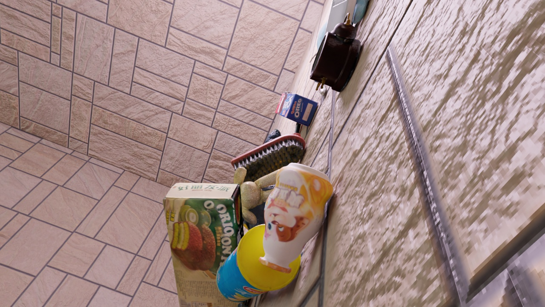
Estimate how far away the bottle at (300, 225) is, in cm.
40.6
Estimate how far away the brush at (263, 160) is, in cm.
75.9
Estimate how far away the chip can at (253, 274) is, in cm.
51.4
